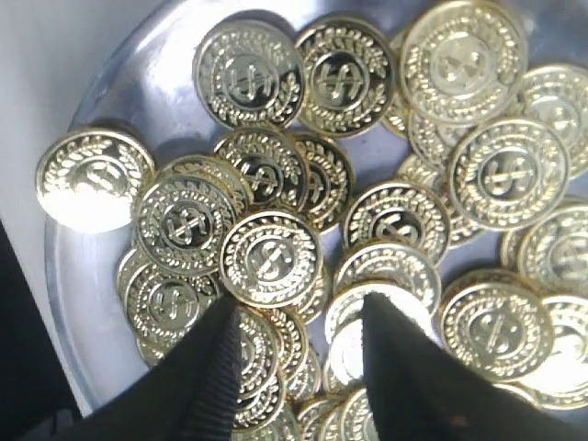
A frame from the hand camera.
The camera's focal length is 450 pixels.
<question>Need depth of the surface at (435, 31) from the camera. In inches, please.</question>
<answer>The surface at (435, 31) sits about 5.1 in away.</answer>
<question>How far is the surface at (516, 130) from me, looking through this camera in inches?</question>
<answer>Depth: 5.3 in.</answer>
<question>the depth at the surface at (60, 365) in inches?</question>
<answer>Approximately 6.9 in.</answer>
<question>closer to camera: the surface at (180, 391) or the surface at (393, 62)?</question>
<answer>Going with the surface at (180, 391).</answer>
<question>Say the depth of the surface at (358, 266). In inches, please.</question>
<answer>That's 5.9 in.</answer>
